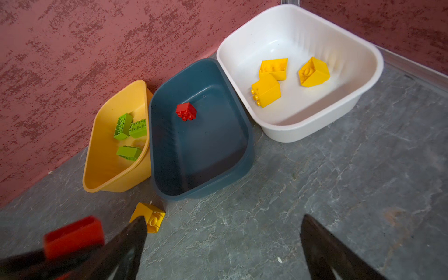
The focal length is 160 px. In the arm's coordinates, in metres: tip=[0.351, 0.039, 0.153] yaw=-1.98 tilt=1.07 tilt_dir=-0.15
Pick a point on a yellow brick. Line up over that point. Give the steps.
Yellow brick: at (265, 90)
Spot straight below the gripper: (267, 232)
Offset right in the image ≈ 0.034 m
Offset up in the image ≈ 0.191 m
Image right, in the arm's axes = (cos(yaw), sin(yaw)) = (cos(-1.98), sin(-1.98)) = (-0.398, -0.917)
Image up, in the arm's axes = (-sin(yaw), cos(yaw)) = (0.917, -0.398)
Move = offset right · image right + offset up · image up = 0.034 · (-0.398, -0.917) + 0.191 · (0.917, -0.398) = (0.162, -0.107) m
Goal = tip + move = (0.351, 0.039) + (0.162, -0.107) = (0.513, -0.068) m
Length of the move = √(0.162² + (-0.107)²) = 0.194 m
Lined up before the move (within 0.02 m)? 0.194 ≥ 0.02, so no
